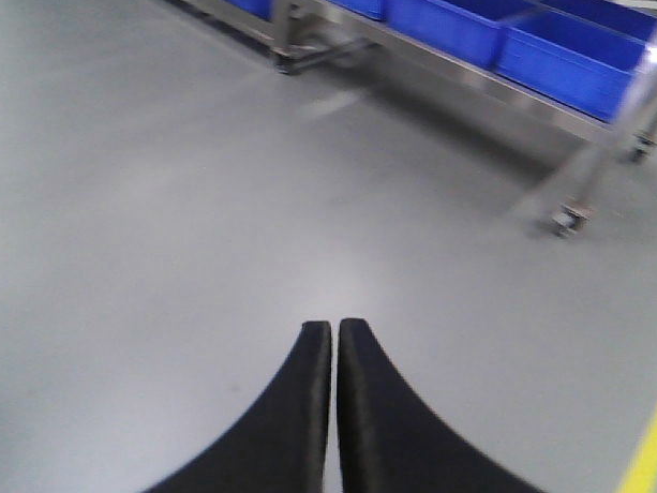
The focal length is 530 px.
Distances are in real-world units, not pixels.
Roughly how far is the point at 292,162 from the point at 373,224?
0.418 m

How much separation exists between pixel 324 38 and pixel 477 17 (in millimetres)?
1158

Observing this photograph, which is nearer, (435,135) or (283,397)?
(283,397)

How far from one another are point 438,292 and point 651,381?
58.9 centimetres

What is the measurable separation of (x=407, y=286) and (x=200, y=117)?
1100mm

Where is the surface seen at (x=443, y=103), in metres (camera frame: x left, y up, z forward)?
(-0.533, 0.666, 2.433)

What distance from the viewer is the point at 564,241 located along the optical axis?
1797mm

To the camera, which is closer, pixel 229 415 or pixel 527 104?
pixel 229 415

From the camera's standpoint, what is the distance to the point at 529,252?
5.686 ft

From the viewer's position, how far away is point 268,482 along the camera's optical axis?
63mm

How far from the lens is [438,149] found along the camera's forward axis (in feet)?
6.993

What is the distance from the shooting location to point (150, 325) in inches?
53.03

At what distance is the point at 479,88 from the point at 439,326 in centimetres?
85.5

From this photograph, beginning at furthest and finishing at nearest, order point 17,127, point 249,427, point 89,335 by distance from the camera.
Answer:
point 17,127
point 89,335
point 249,427

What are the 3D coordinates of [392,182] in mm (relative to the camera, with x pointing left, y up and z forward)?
(-236, 234, 1926)

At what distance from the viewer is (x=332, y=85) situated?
7.948ft

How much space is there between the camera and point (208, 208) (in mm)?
1691

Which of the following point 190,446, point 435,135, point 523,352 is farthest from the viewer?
point 435,135

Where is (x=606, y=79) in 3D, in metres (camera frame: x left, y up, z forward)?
(-0.829, 0.499, 1.566)

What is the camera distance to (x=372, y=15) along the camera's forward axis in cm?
203.6

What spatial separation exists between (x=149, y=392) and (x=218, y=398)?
0.153 m

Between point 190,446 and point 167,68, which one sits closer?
point 190,446

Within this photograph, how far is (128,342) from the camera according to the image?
1304 mm
